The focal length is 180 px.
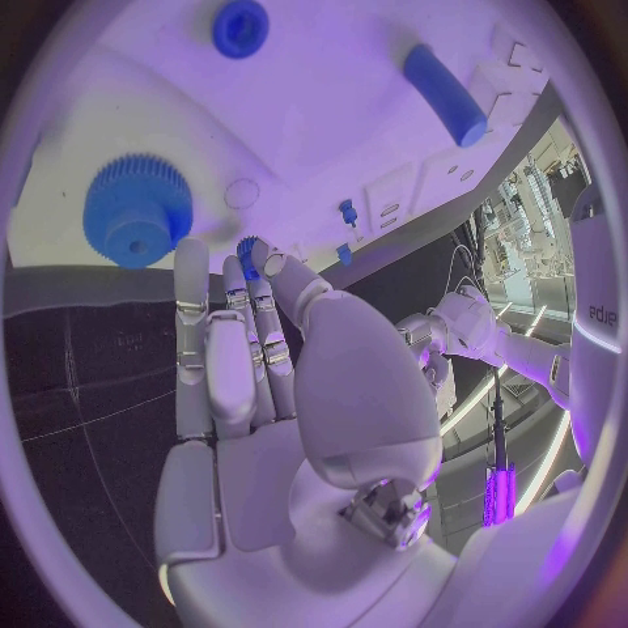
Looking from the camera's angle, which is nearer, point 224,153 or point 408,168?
point 224,153

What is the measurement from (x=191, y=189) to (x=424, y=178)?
0.210 metres

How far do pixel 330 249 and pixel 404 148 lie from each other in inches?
6.51

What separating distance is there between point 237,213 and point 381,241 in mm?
300

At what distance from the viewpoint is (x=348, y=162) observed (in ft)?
0.364

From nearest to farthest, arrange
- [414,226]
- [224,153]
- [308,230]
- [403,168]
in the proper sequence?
[224,153] < [403,168] < [308,230] < [414,226]

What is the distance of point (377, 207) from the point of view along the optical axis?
0.174m

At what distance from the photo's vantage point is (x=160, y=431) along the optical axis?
1.433 ft

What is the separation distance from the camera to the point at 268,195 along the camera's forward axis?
0.114 metres

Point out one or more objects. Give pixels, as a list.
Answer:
- large blue gear [138,211]

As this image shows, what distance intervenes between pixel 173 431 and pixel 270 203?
708mm

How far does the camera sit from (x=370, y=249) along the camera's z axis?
0.349 m

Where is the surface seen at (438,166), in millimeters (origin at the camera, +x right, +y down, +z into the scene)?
(136, -122, 128)

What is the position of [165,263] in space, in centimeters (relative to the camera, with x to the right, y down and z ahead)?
(-12.3, -3.4, 12.1)

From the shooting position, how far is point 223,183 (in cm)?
8.6

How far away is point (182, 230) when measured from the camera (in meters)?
0.083

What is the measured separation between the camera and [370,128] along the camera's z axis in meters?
0.072

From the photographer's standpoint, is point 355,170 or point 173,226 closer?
point 173,226
